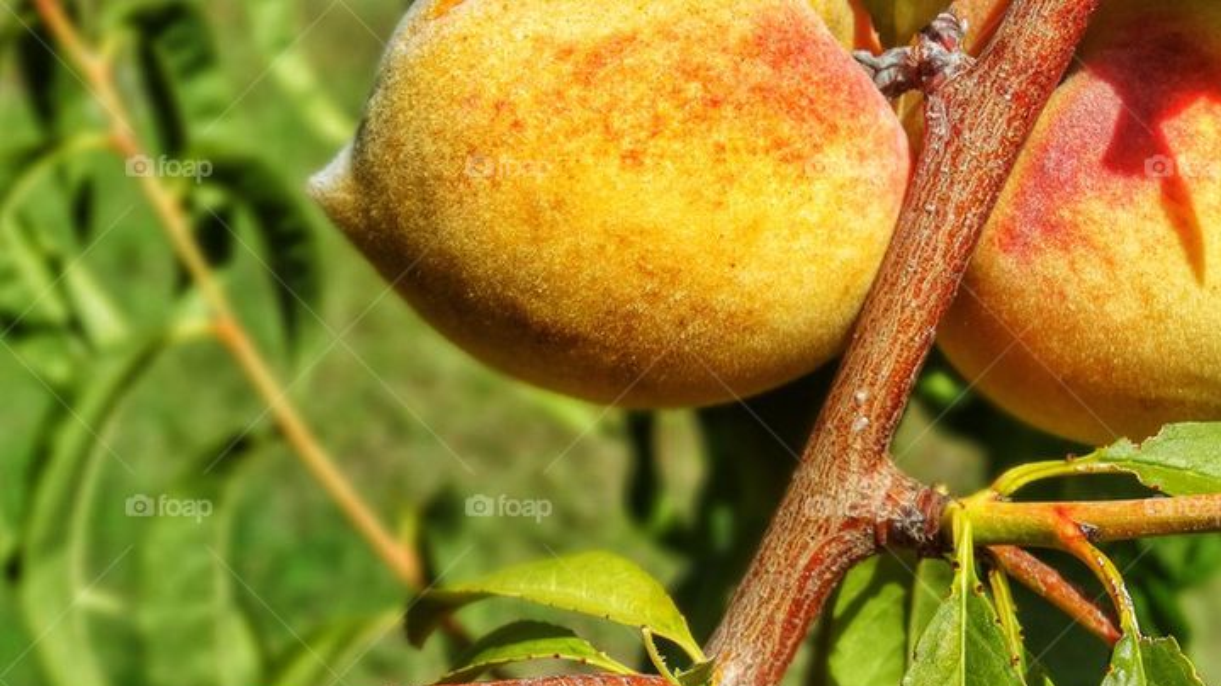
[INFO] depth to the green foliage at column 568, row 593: 31.2 centimeters
